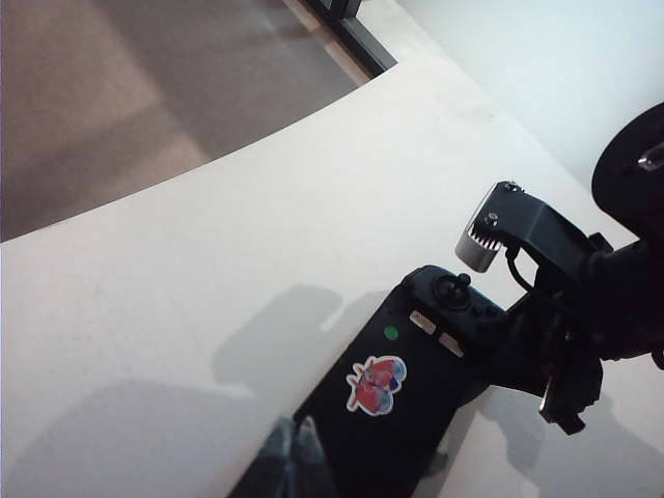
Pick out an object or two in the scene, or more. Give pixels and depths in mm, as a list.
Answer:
- remote control (383, 416): 303 mm

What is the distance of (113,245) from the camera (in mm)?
335

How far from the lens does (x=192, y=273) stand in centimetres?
34.3

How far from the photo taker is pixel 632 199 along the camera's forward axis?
26.4cm

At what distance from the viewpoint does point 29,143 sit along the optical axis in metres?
1.15

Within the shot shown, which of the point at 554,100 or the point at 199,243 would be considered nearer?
the point at 199,243

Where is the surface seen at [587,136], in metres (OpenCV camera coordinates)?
(0.538, -0.248, 1.031)

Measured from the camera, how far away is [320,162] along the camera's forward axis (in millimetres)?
434

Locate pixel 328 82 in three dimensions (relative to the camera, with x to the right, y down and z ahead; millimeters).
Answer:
(-42, -568, 1596)

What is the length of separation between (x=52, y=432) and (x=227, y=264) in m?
0.15

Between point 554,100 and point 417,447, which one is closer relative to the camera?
point 417,447

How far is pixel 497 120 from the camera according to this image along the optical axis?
0.55m

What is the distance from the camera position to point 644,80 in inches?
35.73

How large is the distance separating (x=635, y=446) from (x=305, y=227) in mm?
324

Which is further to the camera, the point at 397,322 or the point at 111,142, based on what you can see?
the point at 111,142

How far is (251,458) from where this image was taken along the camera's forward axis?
29.5cm

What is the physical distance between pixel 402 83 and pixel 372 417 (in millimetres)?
375

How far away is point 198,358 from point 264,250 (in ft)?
0.32
